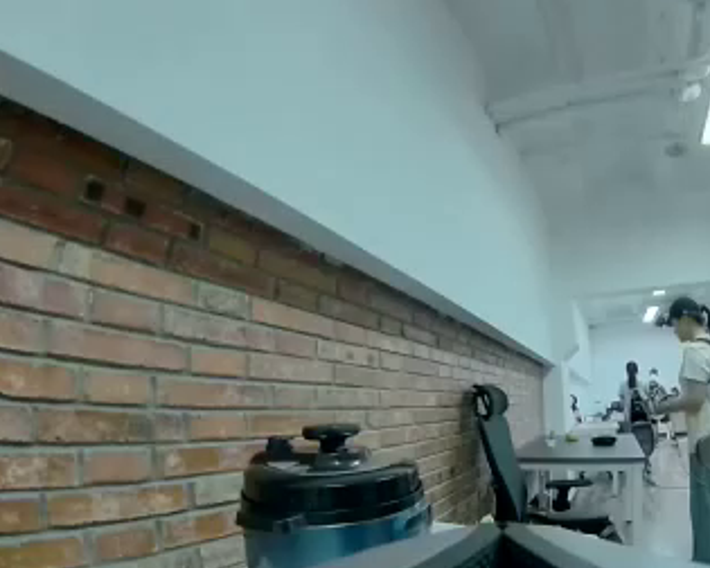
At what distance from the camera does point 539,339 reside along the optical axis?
2192 mm

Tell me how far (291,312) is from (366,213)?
0.29 m

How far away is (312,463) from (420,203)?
87.1 centimetres

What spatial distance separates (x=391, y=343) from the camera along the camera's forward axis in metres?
1.09

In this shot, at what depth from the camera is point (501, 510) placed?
1.10 meters

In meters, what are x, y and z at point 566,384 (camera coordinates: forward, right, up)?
(2.636, 1.925, -0.904)

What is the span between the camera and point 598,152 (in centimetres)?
228.9

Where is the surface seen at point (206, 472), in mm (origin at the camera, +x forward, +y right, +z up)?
(585, -291, -317)

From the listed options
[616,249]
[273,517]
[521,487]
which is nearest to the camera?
[273,517]

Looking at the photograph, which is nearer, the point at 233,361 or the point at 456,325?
the point at 233,361

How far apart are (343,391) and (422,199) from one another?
0.64 meters

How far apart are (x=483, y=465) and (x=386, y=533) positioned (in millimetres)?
1371

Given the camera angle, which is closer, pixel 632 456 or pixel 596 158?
pixel 632 456

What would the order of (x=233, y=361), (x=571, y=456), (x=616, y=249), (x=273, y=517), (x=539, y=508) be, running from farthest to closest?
(x=616, y=249) → (x=571, y=456) → (x=539, y=508) → (x=233, y=361) → (x=273, y=517)

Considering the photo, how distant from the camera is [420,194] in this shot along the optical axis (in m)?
1.11

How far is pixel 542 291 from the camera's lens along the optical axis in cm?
247.6

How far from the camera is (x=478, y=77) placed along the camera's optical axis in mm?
1894

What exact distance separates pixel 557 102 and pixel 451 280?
1483 mm

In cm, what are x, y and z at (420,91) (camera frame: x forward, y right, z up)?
(122.4, 19.3, 71.5)

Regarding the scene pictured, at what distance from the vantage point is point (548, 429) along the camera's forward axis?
257.9 centimetres

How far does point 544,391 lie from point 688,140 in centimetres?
254.9

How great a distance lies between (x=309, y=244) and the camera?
2.797 ft

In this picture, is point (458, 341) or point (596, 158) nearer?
point (458, 341)
